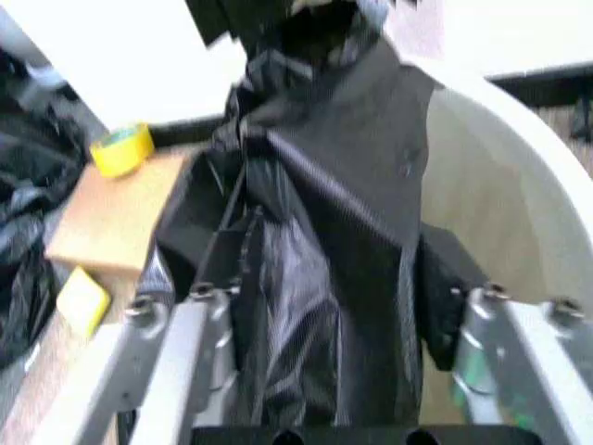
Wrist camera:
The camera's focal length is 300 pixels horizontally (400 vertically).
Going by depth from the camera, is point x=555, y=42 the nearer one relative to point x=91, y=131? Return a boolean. True
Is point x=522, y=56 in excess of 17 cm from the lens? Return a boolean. True
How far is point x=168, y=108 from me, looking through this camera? 63.1 cm
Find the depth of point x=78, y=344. 55.7 cm
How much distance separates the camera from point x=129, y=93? 62.9 cm
